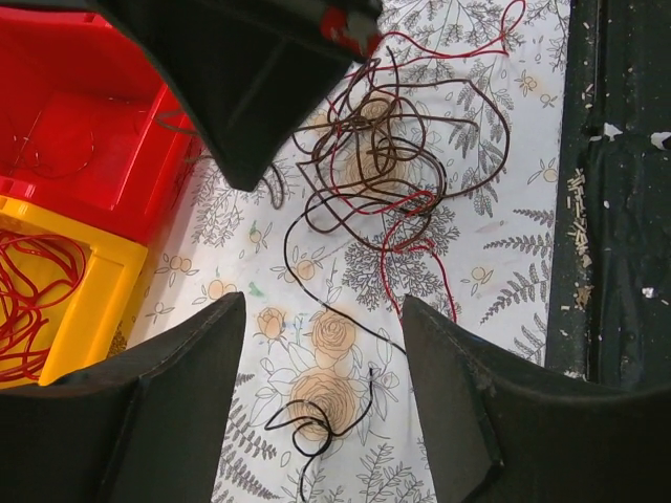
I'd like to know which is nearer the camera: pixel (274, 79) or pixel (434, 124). pixel (274, 79)
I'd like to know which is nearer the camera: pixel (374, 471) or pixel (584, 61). pixel (374, 471)
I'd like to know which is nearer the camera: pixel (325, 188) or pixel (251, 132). pixel (251, 132)
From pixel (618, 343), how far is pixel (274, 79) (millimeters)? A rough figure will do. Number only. 215
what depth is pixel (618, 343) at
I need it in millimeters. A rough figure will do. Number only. 214
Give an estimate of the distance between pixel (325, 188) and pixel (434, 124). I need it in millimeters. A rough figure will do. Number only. 81
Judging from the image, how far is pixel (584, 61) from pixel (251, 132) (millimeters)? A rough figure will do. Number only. 230
